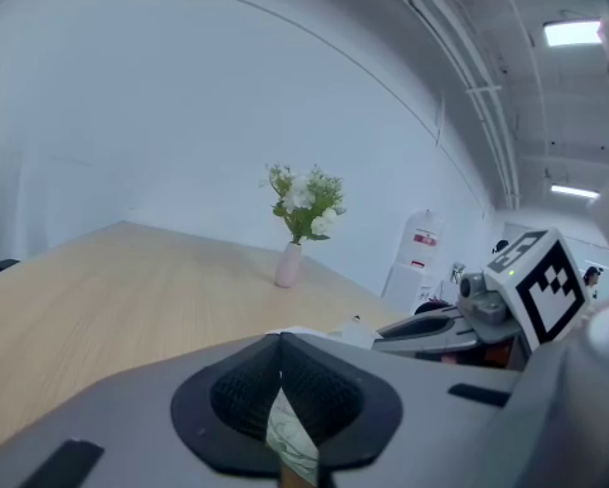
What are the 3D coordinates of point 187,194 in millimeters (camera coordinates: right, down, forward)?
(-517, -227, 740)

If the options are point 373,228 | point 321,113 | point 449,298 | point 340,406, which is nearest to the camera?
point 340,406

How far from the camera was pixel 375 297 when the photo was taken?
26.90 inches

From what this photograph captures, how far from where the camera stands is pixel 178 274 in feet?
1.200

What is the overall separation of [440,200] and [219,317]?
2.285m

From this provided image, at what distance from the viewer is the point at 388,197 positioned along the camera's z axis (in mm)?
1373

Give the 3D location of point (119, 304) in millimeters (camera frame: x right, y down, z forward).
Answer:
(-268, 90, 196)

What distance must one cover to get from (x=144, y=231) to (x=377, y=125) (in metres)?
1.495

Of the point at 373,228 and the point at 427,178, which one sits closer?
the point at 373,228

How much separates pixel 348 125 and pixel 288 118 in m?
0.404

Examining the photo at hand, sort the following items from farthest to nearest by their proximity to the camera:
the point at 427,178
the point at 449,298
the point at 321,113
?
the point at 449,298, the point at 427,178, the point at 321,113

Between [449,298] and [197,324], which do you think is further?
[449,298]

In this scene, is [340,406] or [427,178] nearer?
[340,406]

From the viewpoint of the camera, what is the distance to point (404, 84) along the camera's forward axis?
1.275m

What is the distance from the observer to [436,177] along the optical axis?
5.581 ft

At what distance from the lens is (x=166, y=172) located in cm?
67.2

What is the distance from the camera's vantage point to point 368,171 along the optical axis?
1223 mm

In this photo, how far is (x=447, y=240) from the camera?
2124 mm

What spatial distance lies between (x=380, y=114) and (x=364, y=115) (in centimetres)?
18.2

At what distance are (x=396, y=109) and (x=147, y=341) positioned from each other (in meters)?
1.840

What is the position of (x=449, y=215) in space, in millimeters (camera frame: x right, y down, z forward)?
(1722, -333, 2010)

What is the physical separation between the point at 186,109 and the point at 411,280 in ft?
5.855

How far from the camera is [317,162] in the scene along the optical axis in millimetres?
1025
